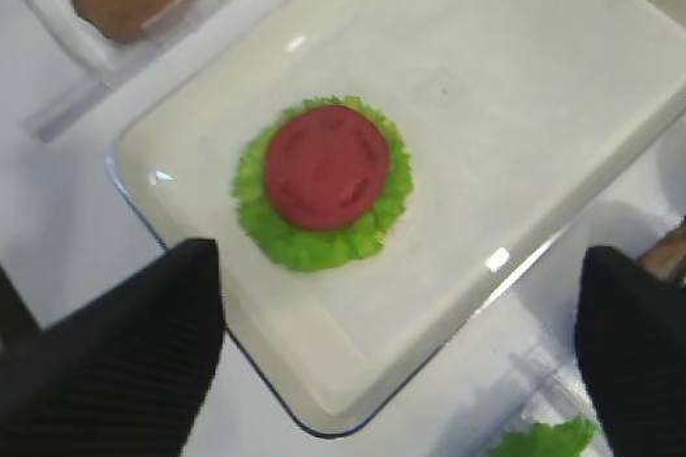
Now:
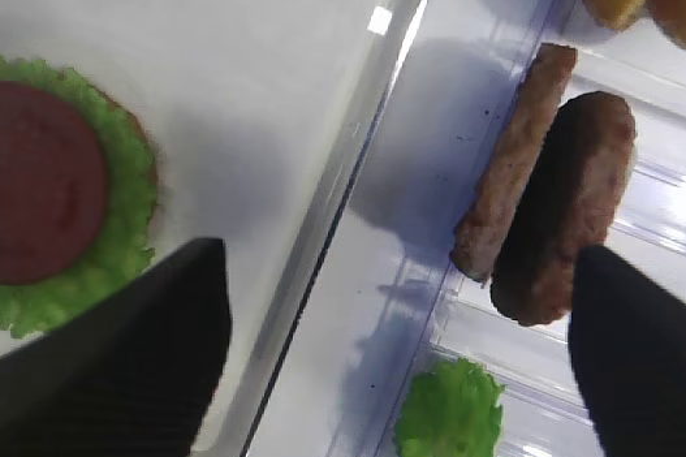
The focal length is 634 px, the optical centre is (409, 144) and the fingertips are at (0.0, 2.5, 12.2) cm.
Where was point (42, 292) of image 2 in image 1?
[304, 242]
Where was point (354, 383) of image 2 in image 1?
[460, 423]
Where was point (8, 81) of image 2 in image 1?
[360, 111]
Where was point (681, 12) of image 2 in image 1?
out of view
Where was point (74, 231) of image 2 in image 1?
[346, 211]
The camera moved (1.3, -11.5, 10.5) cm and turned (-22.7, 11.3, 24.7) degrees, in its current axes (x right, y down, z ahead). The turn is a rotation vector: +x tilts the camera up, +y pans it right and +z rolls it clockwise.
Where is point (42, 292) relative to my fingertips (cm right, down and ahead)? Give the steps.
Same point in image 1: (304, 242)
Lens distortion: small
Corrected for the turn = (304, 242) rotated by (22.7, -11.3, -24.7) degrees = (170, 59)
Shift in y = 59 − 292 = -233 px
Pixels from centre = 59 − 144 = -85 px
Depth = (focal length × move down − pixels from centre × move ahead) / shift = (634 × (-11.5) − (-85) × 10.5) / (-233) = (-7291 − (-892.5)) / (-233) = -6398.5 / (-233) = 27.5 cm
Right of the camera ≈ -15.8 cm
Down from the camera ≈ 6.3 cm
From the fingertips = (right, down, depth) − fingertips = (-15.8, 6.3, 27.5) − (0.0, 2.5, 12.2) = (-15.8, 3.8, 15.3) cm
Between the fingers? no
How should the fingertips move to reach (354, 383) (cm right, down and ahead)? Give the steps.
Same point in image 1: (460, 423)
Lens distortion: small
Corrected for the turn = (460, 423) rotated by (22.7, -11.3, -24.7) degrees = (389, 145)
Shift in y = 145 − 383 = -238 px
Pixels from centre = 145 − 144 = 1 px
Depth = (focal length × move down − pixels from centre × move ahead) / shift = (634 × (-11.5) − 1 × 10.5) / (-238) = (-7291 − 10.5) / (-238) = -7301.5 / (-238) = 30.7 cm
Right of the camera = (x − centre x) × depth / focal length = (354 − 409) × 30.7 / 634 = -2.7 cm
Down from the camera = (y − centre y) × depth / focal length = (383 − 144) × 30.7 / 634 = 11.6 cm
From the fingertips = (right, down, depth) − fingertips = (-2.7, 11.6, 30.7) − (0.0, 2.5, 12.2) = (-2.7, 9.1, 18.5) cm
Between the fingers? no
